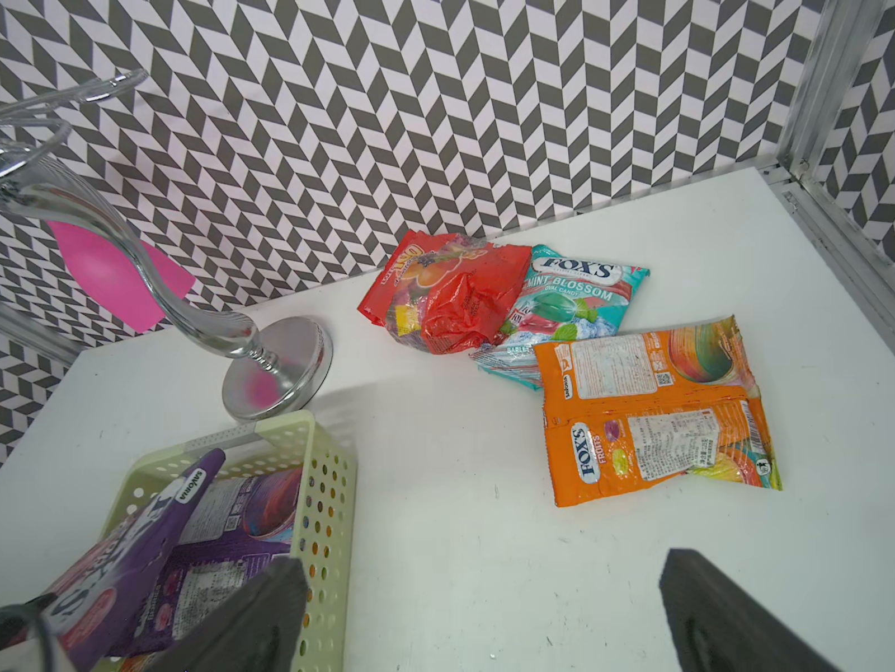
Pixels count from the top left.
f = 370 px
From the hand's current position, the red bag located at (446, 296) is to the left.
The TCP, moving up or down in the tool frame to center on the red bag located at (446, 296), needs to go 4 cm down.
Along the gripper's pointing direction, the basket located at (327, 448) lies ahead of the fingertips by 20 cm.
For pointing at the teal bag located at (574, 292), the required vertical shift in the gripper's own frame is down.
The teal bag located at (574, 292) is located 33 cm from the end effector's fingertips.
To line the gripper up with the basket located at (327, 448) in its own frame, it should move 12 cm to the left and 14 cm down.
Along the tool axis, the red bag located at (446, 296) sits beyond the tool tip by 31 cm.
